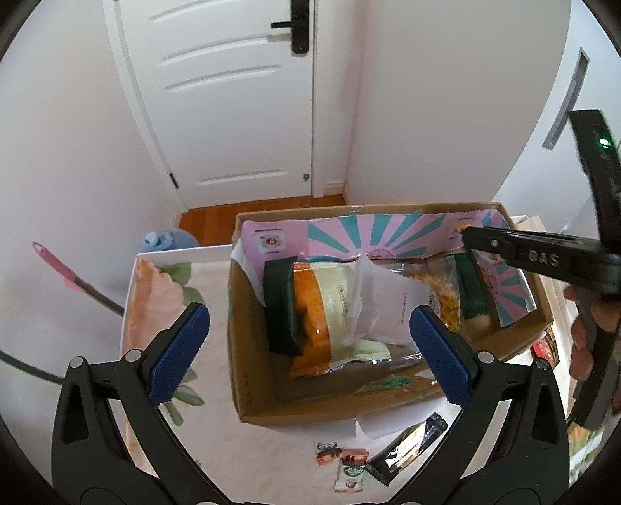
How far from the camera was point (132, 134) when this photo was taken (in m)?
0.76

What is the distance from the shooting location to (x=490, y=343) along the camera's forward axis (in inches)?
7.23

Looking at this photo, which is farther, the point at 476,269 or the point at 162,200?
the point at 162,200

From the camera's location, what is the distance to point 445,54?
319 millimetres

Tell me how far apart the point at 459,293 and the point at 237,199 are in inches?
50.08

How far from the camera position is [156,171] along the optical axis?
39.77 inches

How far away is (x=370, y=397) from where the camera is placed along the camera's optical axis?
0.15 m

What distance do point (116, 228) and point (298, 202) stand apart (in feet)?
3.15

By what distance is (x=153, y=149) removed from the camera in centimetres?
91.1

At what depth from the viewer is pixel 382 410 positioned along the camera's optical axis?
12.3cm

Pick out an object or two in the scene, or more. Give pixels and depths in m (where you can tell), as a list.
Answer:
- dark green pack (280, 307): 0.223 m
- blue water bottle (167, 240)
- cardboard box (248, 389): 0.141 m
- floral cloth (155, 279): 0.275 m
- dark wrapper (408, 447)

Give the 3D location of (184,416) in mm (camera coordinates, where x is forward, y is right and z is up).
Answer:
(184, -142, -203)

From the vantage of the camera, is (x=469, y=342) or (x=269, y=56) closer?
(x=469, y=342)

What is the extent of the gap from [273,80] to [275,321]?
0.92 meters

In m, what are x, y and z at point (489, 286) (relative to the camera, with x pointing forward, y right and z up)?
(0.256, 0.245, -0.068)

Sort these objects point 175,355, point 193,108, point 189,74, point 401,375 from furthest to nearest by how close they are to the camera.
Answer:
point 193,108 → point 189,74 → point 401,375 → point 175,355

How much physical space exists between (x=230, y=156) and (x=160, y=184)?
41.7 centimetres

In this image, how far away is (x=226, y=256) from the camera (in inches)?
11.24
